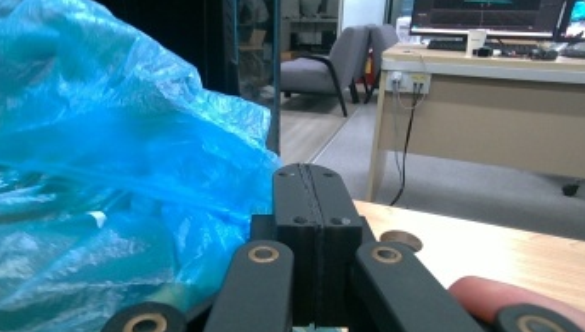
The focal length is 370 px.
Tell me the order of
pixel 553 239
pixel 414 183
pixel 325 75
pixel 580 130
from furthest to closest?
pixel 325 75, pixel 414 183, pixel 580 130, pixel 553 239

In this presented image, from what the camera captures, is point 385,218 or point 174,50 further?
point 174,50

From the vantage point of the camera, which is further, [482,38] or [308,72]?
[308,72]

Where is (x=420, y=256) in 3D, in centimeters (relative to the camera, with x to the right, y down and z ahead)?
(14.6, 10.3, 42.7)

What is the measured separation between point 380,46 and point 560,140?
2.521 meters

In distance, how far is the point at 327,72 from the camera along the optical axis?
10.687ft

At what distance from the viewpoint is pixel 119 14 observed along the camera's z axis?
1358 mm

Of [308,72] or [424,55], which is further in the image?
[308,72]

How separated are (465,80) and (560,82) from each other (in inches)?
12.10

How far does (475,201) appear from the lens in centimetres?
198.7

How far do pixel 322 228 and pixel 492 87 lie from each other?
1.590m

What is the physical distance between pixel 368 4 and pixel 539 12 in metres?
3.299

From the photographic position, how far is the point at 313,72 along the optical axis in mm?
3276

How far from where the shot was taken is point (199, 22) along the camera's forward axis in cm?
135.6

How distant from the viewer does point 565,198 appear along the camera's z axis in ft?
6.725

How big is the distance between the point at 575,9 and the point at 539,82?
20.98 inches

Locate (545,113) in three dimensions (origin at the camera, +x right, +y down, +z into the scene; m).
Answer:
(0.940, -0.196, 1.427)

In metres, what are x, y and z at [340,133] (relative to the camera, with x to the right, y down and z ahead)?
(0.374, -0.251, 2.919)

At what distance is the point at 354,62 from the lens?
138.84 inches

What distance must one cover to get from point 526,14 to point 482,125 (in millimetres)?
624

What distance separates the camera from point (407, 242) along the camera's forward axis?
452 mm

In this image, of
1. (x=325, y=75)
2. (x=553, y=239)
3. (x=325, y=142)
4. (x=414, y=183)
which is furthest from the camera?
(x=325, y=75)

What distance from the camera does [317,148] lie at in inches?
101.79
